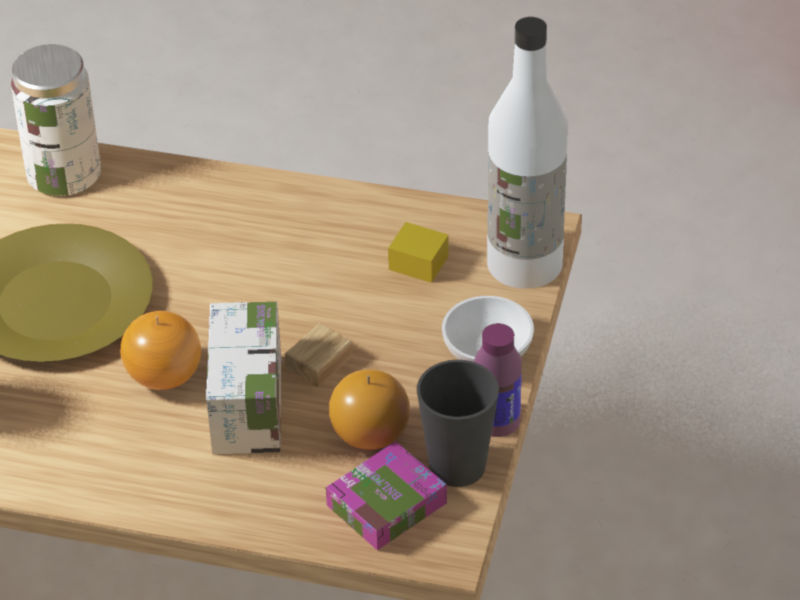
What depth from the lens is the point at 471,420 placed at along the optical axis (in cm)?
215.2

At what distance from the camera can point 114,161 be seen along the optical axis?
2.563 metres

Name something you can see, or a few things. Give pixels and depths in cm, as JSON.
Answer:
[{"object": "block", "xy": [418, 252], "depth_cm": 241.0}, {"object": "box", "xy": [386, 495], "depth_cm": 218.7}]

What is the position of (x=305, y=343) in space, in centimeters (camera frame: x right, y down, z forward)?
(-9.1, 4.2, 233.1)

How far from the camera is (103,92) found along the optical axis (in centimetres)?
361.7

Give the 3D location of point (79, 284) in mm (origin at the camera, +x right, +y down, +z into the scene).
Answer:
(-322, -16, 2424)

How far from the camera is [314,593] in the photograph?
2929mm

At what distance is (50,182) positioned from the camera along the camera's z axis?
2505 mm

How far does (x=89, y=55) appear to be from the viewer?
3681mm

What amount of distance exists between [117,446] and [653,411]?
3.434 ft

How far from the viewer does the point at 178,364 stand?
2.282 metres

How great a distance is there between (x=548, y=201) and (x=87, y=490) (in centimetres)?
52.2

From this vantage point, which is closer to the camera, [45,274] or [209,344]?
[209,344]

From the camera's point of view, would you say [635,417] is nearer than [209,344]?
No

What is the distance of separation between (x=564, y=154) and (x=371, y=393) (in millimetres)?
308

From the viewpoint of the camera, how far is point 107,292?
7.923ft

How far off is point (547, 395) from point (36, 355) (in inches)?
38.84

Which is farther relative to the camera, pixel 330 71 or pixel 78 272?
pixel 330 71
